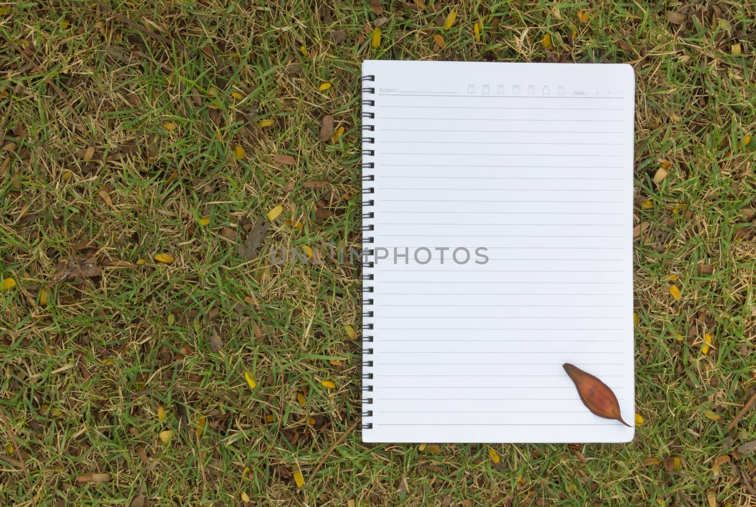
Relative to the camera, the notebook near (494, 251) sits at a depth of 16.6 inches.
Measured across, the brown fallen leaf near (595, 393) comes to 0.8 inches.
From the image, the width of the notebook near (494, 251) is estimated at 7.7 inches.
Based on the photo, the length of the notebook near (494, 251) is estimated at 11.0 inches.
